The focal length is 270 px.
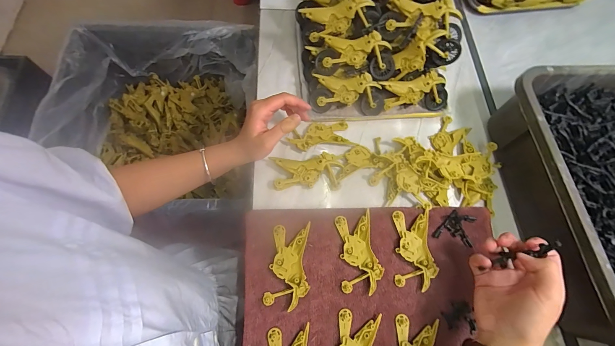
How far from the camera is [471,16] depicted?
1.724 ft

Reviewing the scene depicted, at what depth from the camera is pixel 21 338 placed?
152 millimetres

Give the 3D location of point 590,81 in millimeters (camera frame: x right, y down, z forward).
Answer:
(402, -129, 378)

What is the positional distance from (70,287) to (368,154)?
355mm

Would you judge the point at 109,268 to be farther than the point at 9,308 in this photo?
Yes

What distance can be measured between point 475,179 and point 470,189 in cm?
1.8

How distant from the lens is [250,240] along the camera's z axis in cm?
35.4

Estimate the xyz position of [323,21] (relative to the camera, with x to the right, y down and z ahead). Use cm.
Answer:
(2.3, -22.5, 39.6)

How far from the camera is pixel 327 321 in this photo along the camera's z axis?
327mm

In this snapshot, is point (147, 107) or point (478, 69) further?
point (147, 107)

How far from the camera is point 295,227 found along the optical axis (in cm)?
36.7

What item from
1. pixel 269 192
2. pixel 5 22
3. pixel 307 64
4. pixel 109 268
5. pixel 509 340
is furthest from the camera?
pixel 5 22

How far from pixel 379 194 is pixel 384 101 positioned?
154 millimetres

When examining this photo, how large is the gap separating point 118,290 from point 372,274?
10.58 inches

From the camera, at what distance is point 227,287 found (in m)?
0.418

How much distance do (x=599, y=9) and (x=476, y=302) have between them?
67.6 cm

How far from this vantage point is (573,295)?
1.041 ft

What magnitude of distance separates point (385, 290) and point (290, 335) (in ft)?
0.430

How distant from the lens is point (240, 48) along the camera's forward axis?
0.621 meters

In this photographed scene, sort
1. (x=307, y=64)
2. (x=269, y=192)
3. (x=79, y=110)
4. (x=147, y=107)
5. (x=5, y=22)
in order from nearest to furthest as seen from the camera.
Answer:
(x=269, y=192) → (x=307, y=64) → (x=79, y=110) → (x=147, y=107) → (x=5, y=22)

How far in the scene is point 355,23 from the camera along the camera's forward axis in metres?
0.414

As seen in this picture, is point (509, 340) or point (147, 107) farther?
point (147, 107)

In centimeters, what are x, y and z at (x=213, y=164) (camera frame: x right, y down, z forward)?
(-13.4, -1.2, 37.8)
